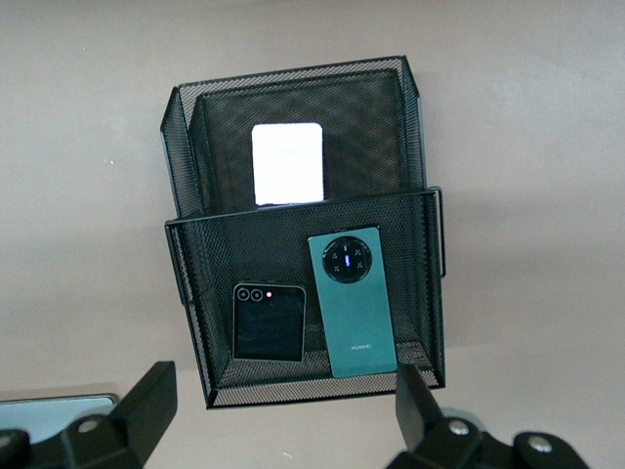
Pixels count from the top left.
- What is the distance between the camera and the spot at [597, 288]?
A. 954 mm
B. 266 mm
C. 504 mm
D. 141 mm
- C
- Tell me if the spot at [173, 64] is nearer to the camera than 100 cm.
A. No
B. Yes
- B
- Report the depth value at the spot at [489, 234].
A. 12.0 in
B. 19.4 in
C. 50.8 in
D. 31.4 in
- B
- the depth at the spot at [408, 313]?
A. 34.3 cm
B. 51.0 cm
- B
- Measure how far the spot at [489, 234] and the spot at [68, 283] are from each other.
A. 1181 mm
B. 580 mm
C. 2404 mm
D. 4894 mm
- B
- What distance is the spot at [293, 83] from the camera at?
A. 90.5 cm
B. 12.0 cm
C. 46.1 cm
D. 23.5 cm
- C
